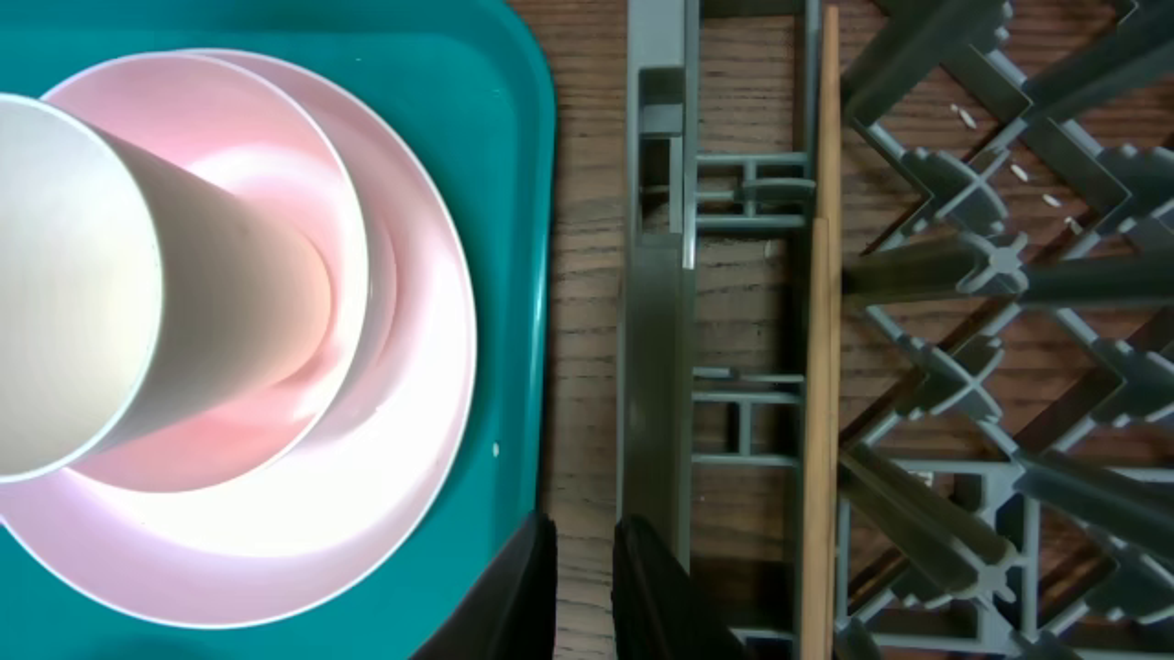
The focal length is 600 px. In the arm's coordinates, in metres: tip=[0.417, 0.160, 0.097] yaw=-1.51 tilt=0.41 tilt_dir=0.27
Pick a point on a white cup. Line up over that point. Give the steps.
White cup: at (166, 290)
Spot straight below the gripper: (611, 425)
Error right in the picture ≈ -0.082 m
Error up in the picture ≈ 0.041 m
Picture right, in the arm's axes = (cos(yaw), sin(yaw)) = (cos(-1.51), sin(-1.51)) = (0.061, -0.998)
Picture up, in the arm's axes = (-sin(yaw), cos(yaw)) = (0.998, 0.061)
Move = error right × picture right + error up × picture up = -0.082 × (0.061, -0.998) + 0.041 × (0.998, 0.061) = (0.036, 0.084) m
Goal = tip + move = (0.417, 0.160) + (0.036, 0.084) = (0.453, 0.244) m
Distance to move = √(0.036² + 0.084²) = 0.091 m
Lined up before moving (within 0.02 m)? 0.091 ≥ 0.02, so no
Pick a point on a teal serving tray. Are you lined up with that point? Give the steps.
Teal serving tray: at (437, 57)
Spot straight below the gripper: (611, 425)
Error right in the picture ≈ -0.060 m
Error up in the picture ≈ 0.124 m
Picture right, in the arm's axes = (cos(yaw), sin(yaw)) = (cos(-1.51), sin(-1.51)) = (0.061, -0.998)
Picture up, in the arm's axes = (-sin(yaw), cos(yaw)) = (0.998, 0.061)
Move = error right × picture right + error up × picture up = -0.060 × (0.061, -0.998) + 0.124 × (0.998, 0.061) = (0.120, 0.067) m
Goal = tip + move = (0.417, 0.160) + (0.120, 0.067) = (0.537, 0.227) m
Distance to move = √(0.120² + 0.067²) = 0.137 m
Lined up (within 0.02 m)? 0.137 ≥ 0.02, so no
